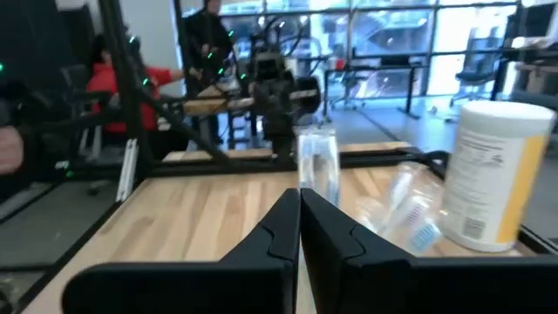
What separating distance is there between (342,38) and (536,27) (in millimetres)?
2299

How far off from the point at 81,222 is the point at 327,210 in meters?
2.442

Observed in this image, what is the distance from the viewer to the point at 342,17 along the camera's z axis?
4.320 m

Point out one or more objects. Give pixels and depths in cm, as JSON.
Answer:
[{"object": "yellow label", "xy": [520, 187], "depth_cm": 38.4}]

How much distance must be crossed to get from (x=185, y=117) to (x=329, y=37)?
3.399 meters

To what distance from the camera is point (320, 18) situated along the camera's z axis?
14.244 ft

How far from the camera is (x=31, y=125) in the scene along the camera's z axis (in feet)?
2.232

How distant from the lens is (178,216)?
1.839ft

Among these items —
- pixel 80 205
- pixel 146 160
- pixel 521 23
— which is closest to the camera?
pixel 146 160

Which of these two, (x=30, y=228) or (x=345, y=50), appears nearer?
(x=30, y=228)

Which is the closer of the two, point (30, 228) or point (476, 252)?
point (476, 252)

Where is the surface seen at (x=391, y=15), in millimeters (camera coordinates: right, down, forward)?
(1743, -2116, 4285)

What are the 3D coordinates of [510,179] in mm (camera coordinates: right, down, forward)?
(314, 34, 378)

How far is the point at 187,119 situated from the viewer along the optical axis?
1.743m

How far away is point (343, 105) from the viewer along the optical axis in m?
4.686

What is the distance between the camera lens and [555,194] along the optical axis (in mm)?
2047

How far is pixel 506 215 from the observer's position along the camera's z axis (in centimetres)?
39.9

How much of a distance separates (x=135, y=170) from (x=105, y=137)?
170.8cm
